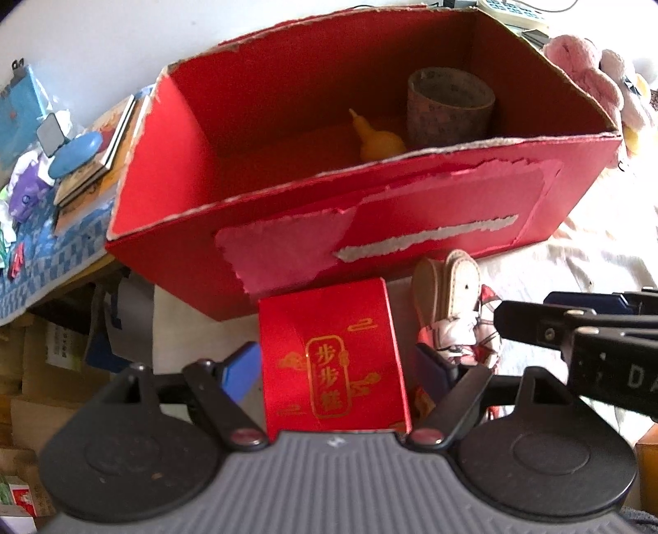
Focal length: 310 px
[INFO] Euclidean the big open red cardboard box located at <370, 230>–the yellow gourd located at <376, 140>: 13 centimetres
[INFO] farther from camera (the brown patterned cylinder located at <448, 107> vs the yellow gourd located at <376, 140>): The yellow gourd
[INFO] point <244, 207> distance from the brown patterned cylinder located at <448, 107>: 19 centimetres
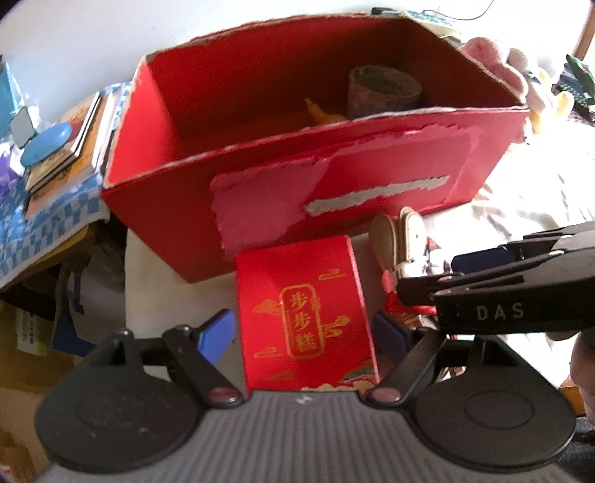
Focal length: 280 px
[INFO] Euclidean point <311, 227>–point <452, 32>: 64 centimetres
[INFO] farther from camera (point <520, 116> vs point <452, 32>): Point <452, 32>
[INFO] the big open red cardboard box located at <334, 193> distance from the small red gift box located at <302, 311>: 8 centimetres
